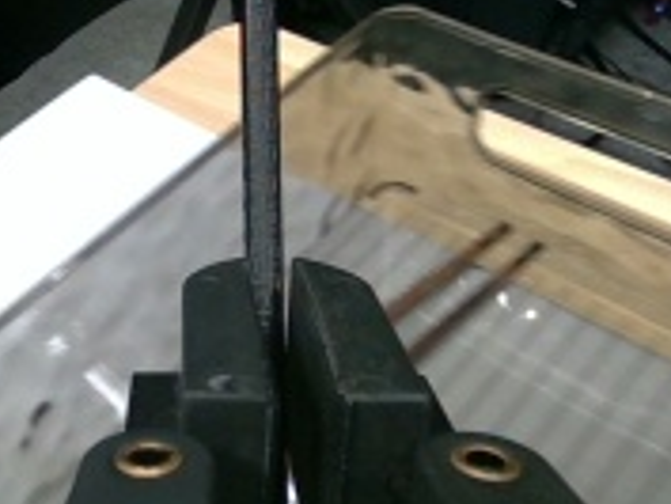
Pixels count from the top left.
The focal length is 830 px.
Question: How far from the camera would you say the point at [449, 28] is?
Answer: Around 26.3 cm

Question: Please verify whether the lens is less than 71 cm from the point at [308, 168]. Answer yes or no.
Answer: Yes

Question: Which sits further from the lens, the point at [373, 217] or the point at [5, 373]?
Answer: The point at [373, 217]

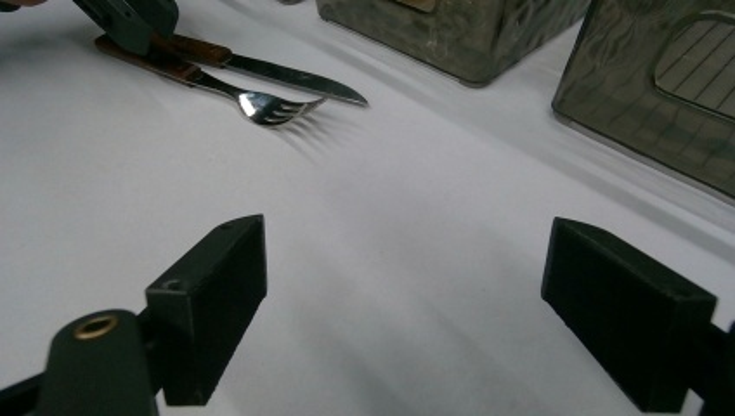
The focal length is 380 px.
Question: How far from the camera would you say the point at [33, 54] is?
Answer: Around 27.7 cm

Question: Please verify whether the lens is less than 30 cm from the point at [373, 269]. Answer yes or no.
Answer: Yes

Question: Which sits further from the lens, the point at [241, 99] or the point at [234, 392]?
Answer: The point at [241, 99]

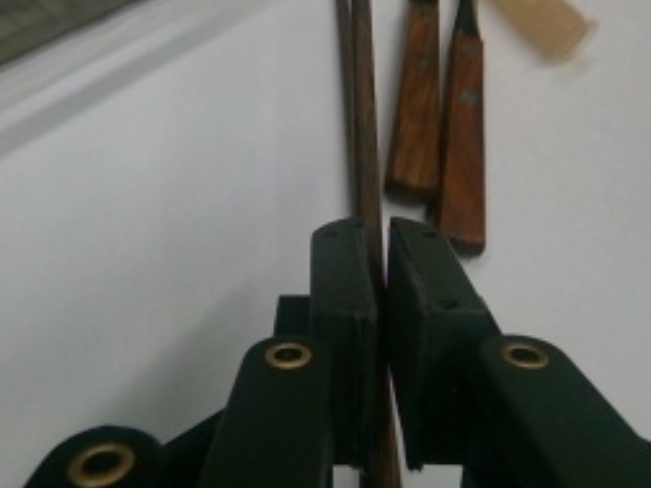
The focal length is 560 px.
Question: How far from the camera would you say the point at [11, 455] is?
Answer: Around 12.6 cm

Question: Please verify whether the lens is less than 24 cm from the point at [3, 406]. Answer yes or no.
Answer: Yes

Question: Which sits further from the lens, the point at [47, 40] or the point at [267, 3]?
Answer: The point at [267, 3]

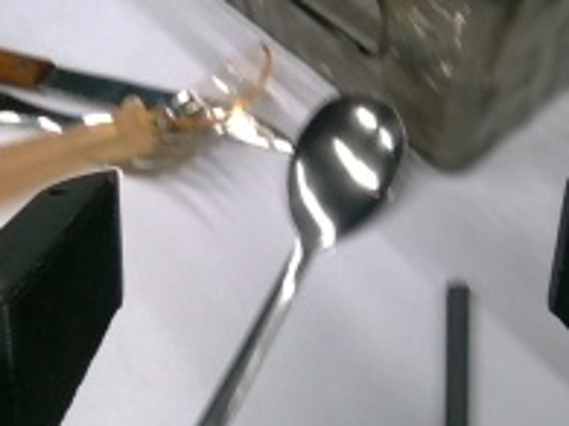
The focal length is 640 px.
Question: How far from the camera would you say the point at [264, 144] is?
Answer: Around 22.6 cm

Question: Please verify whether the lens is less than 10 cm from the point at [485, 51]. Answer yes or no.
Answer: No

